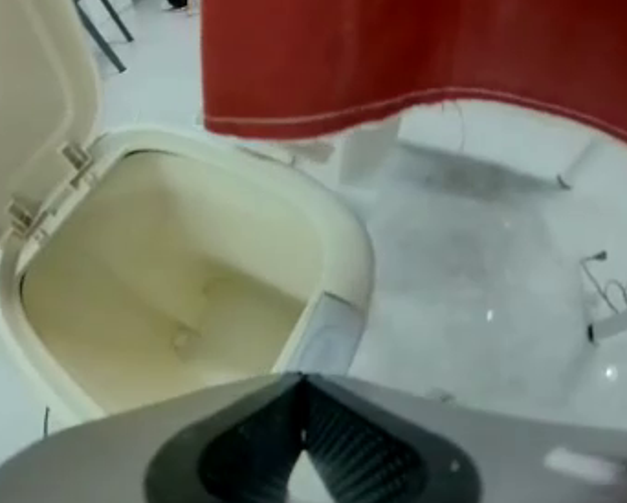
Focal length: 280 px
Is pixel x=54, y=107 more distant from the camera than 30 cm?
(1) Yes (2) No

2

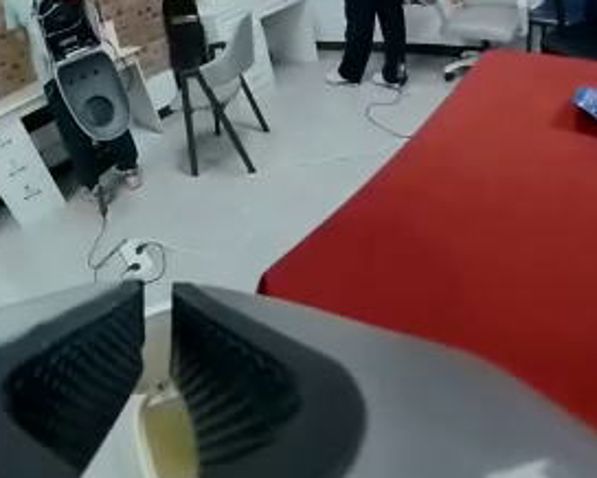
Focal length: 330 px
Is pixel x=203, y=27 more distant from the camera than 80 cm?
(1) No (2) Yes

2

